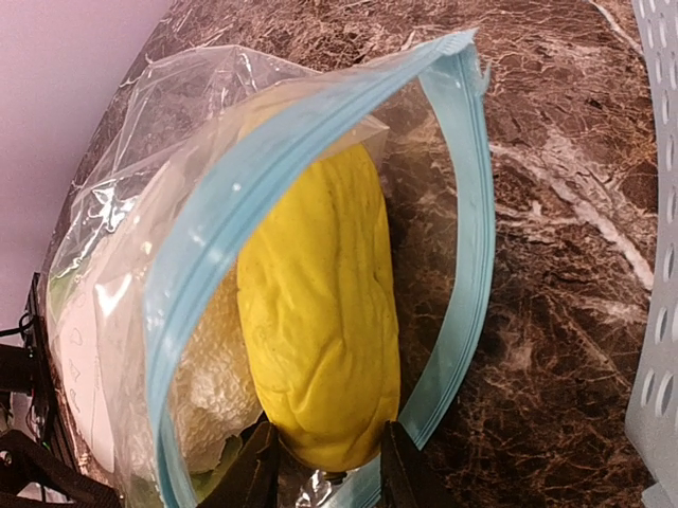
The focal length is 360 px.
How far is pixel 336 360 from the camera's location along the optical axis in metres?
0.086

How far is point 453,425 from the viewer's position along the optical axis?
10.2 cm

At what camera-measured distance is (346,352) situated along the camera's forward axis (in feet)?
0.288

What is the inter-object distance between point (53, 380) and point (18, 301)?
0.315 m

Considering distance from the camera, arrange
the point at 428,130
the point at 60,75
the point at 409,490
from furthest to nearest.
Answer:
the point at 60,75 → the point at 428,130 → the point at 409,490

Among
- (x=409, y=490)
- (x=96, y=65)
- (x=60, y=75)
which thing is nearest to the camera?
(x=409, y=490)

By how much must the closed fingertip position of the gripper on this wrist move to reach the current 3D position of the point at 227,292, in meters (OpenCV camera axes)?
(-0.031, -0.040, 0.013)

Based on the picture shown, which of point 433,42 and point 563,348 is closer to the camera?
point 563,348

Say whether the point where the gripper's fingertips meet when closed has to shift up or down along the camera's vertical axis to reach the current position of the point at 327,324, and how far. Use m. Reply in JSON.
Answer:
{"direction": "up", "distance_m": 0.035}

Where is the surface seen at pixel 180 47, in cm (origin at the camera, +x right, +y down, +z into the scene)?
(-16.0, -22.5, 32.6)

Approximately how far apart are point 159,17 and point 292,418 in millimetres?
602

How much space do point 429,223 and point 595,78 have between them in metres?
0.087

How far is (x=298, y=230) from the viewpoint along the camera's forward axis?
89 mm

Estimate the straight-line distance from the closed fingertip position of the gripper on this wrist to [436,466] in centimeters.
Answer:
3.9

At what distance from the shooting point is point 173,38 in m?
0.355

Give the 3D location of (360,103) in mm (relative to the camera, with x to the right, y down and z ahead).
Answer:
(9, -43, 96)

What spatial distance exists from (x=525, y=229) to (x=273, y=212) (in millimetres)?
78

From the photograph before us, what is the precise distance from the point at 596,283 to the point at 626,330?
0.057ft

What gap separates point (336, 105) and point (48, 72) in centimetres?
56.4

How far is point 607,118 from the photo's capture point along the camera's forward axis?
0.094 meters

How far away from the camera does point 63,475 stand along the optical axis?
0.103m

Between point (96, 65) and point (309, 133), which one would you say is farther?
point (96, 65)

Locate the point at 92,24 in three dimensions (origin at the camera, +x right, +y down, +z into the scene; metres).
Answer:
(-0.362, -0.352, 0.396)

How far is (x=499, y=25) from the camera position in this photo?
0.125 metres

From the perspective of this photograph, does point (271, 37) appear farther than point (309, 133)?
Yes

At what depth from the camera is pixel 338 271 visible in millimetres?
91

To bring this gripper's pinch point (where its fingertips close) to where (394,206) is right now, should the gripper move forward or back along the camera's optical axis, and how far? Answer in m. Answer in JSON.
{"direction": "forward", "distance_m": 0.040}
